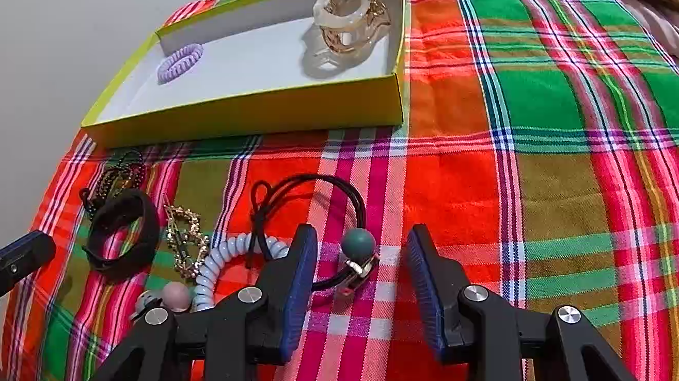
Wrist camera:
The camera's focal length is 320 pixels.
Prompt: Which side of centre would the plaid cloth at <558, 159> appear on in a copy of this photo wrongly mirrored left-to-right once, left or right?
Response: left

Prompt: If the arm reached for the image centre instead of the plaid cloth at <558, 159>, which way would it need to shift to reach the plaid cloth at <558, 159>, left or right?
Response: right

